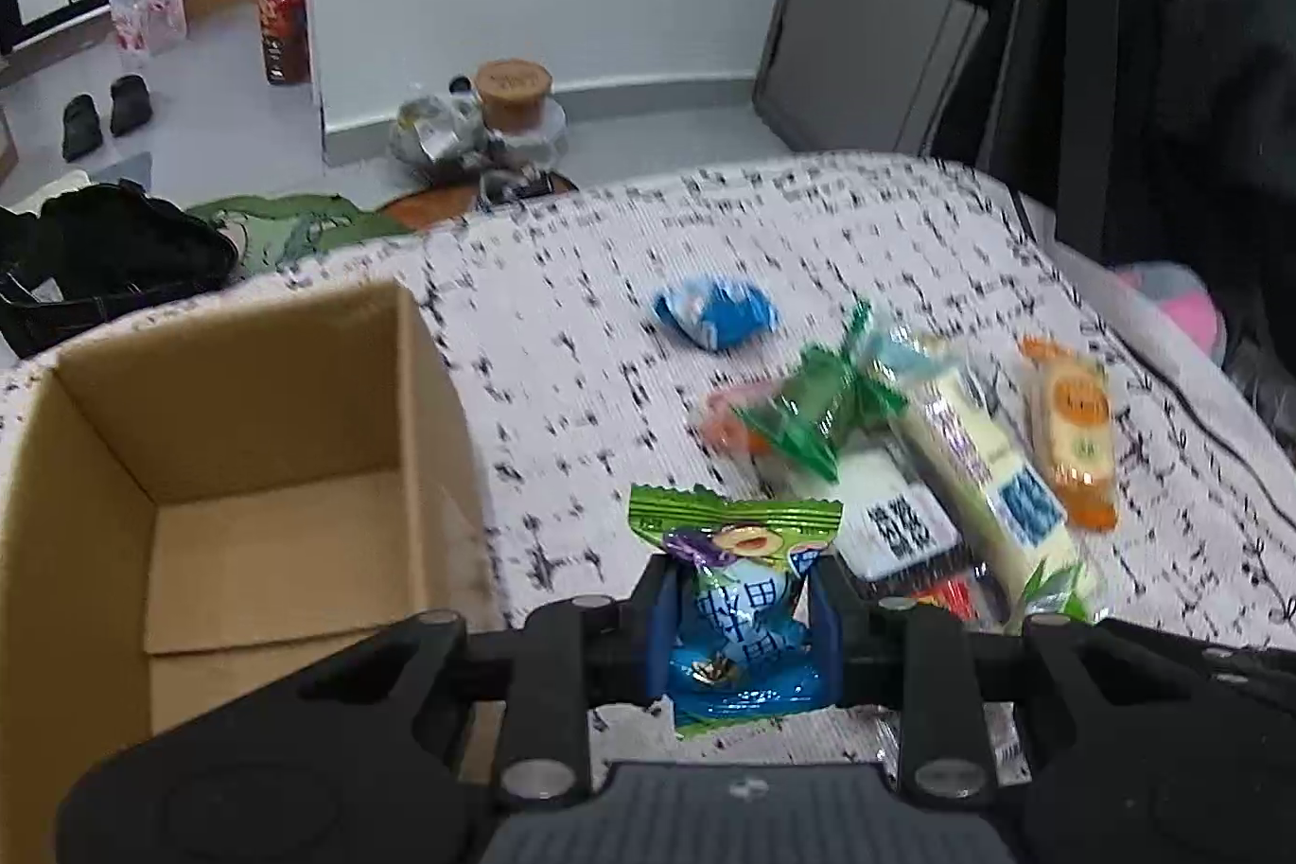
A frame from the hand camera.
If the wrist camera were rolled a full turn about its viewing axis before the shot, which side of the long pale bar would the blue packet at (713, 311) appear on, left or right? left
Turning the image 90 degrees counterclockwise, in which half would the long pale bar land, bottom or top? top
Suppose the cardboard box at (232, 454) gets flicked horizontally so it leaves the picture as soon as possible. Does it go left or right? left
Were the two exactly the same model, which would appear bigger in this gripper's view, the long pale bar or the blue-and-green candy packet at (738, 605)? the blue-and-green candy packet
